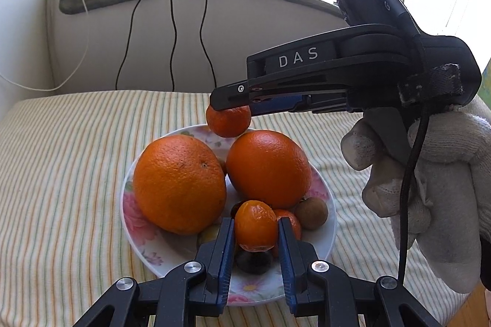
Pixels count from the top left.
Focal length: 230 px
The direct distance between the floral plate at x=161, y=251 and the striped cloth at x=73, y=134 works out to 202 mm.
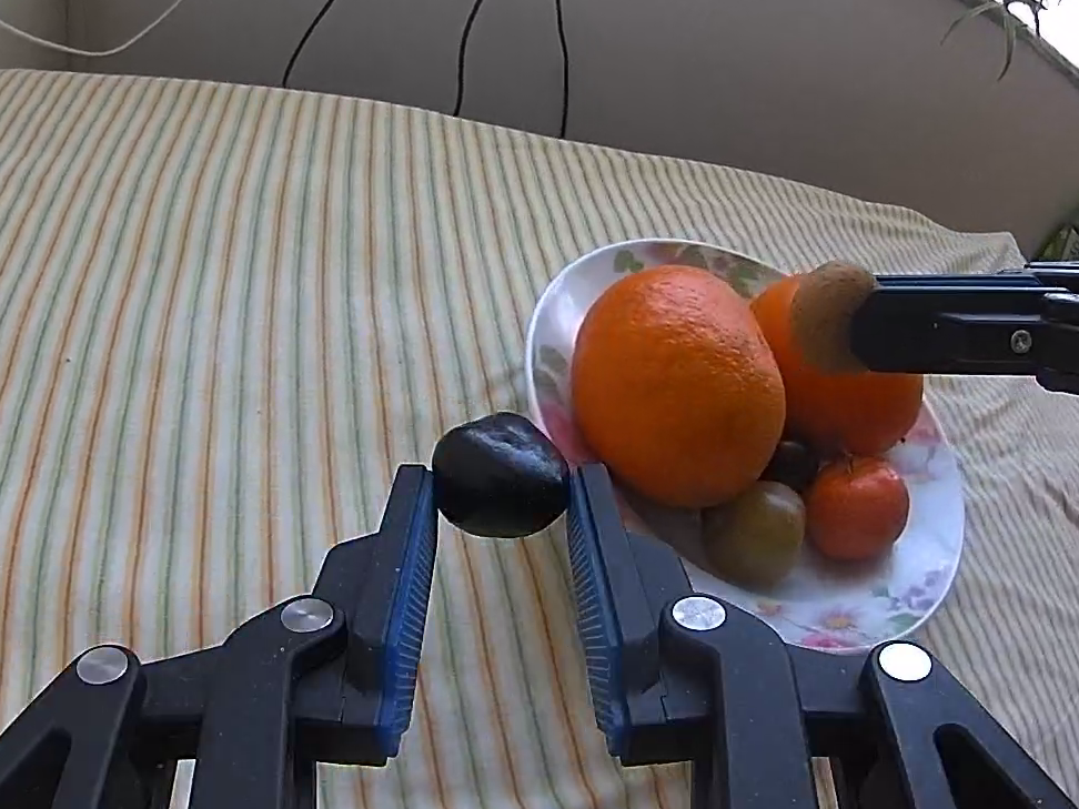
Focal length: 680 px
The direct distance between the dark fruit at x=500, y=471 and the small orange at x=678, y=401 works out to 75 mm.
